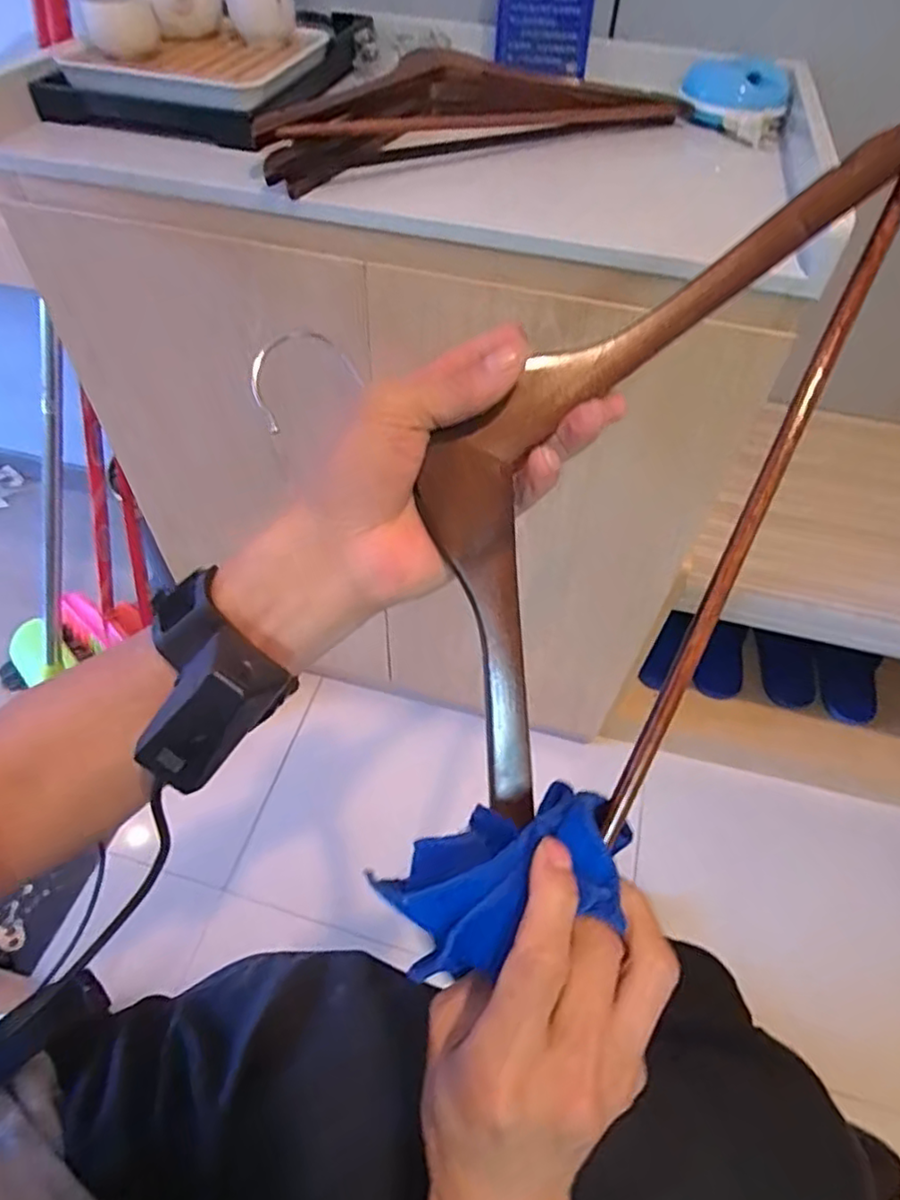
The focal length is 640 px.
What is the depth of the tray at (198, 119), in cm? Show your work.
Opposite edges: (33, 105), (372, 26)
Real size ≈ 35.2 cm
Size in the image = √((372 - 33)² + (105 - 26)²) = 348 px
Distance from the camera = focal length · real size / size in the image = 640 · 35.2 / 348 = 64.7 cm
